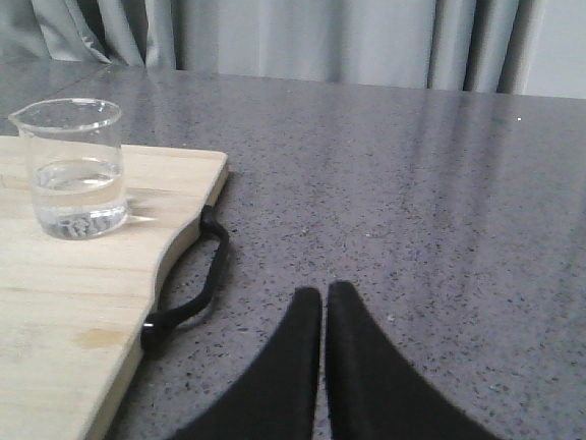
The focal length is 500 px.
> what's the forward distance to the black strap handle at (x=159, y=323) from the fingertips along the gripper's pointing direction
3.1 in
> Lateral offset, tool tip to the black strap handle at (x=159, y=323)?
2.8 in to the left
